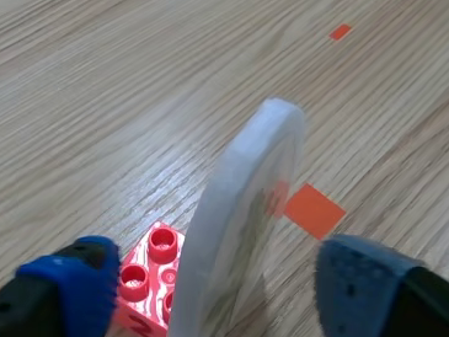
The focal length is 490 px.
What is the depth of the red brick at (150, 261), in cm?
15.5
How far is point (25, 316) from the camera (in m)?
0.087
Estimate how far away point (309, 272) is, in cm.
17.4
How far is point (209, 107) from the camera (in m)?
0.220
